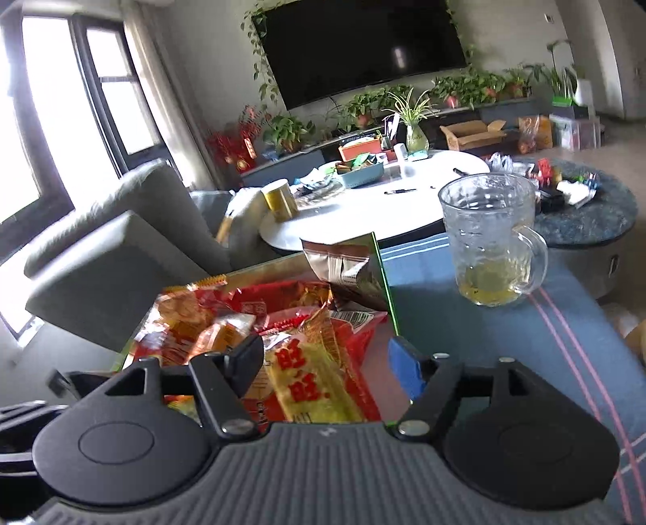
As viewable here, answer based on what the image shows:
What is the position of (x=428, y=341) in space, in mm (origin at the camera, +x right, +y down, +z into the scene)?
(88, 63, 243)

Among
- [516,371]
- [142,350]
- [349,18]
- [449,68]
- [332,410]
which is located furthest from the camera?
[449,68]

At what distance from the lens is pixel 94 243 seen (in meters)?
0.452

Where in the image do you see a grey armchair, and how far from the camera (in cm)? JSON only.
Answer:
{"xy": [121, 258], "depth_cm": 45.7}

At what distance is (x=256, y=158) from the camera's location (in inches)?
91.48

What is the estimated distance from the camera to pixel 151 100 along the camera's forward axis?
5.806ft

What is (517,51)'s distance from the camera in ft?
5.887

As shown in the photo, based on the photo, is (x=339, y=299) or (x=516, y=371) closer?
(x=516, y=371)

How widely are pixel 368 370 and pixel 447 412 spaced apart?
0.579 feet

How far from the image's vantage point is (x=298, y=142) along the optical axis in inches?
88.14

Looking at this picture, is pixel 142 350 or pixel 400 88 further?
pixel 400 88

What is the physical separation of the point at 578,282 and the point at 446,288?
0.473 feet

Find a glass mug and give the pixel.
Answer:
[490,238]

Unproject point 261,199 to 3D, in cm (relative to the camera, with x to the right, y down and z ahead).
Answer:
(-23.0, -24.5, 103.9)

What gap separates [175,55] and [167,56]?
0.159m

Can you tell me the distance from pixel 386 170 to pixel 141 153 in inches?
69.14

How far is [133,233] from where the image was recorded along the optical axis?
457mm

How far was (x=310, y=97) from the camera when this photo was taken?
85.73 inches

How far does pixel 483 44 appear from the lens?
5.986 ft
